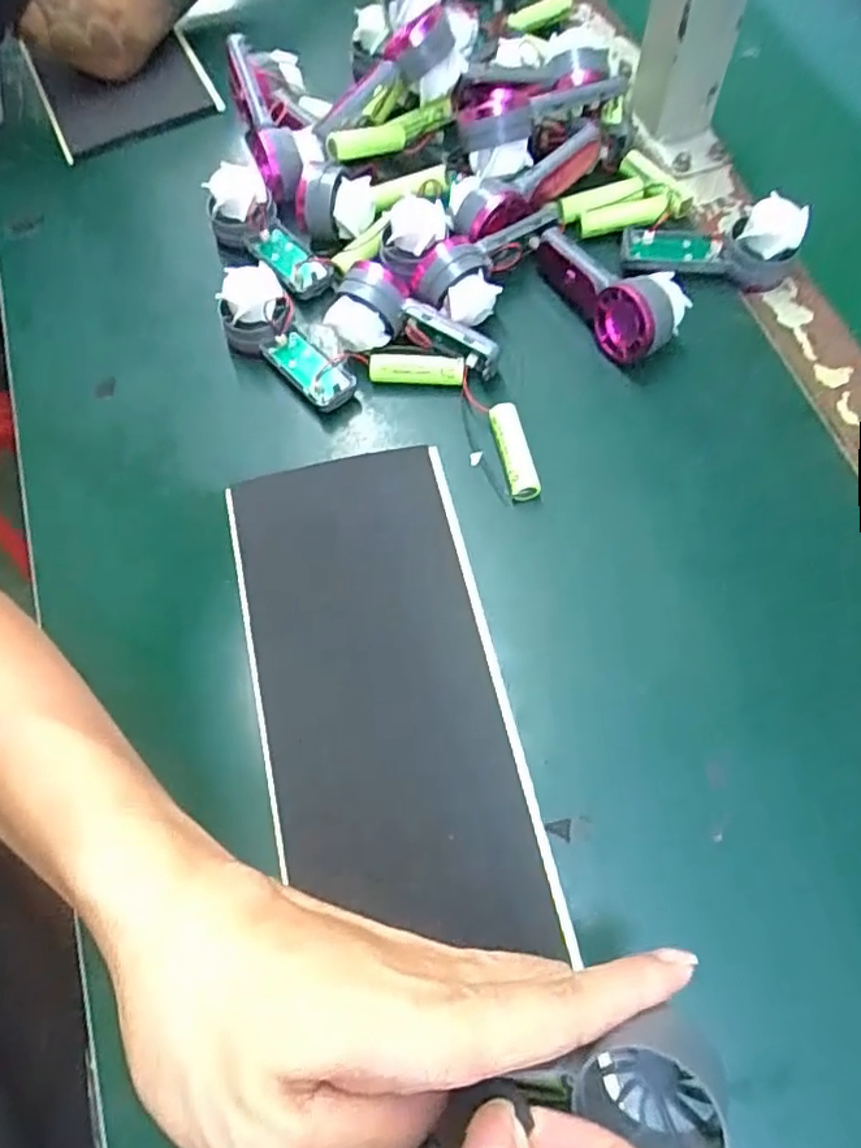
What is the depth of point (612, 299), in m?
0.370
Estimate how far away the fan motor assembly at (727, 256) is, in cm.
39.6
